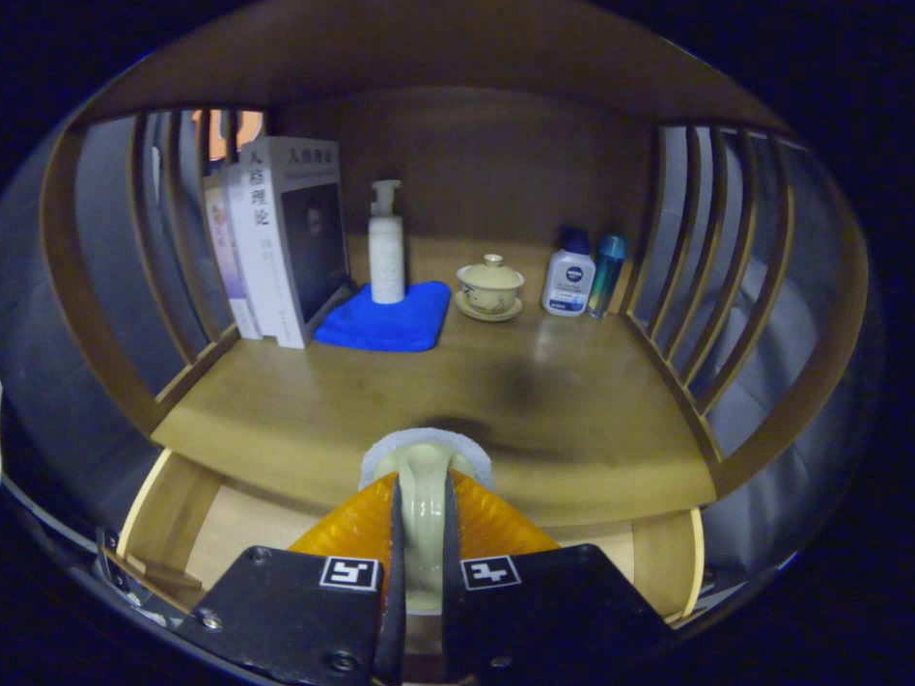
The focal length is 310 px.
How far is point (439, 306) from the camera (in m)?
0.395
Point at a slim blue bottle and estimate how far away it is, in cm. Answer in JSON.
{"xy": [609, 257], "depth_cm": 34.9}
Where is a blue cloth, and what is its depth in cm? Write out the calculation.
Position in the image: (365, 324)
Edge pixels: (327, 316), (444, 316)
Size in pixels = 444 − 327 = 117 px
Actual size ≈ 13.7 cm
Distance from the camera = focal length × actual size / size in pixels = 310 × 13.7 / 117 = 36.3 cm
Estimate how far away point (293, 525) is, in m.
0.260
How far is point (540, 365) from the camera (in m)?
0.317
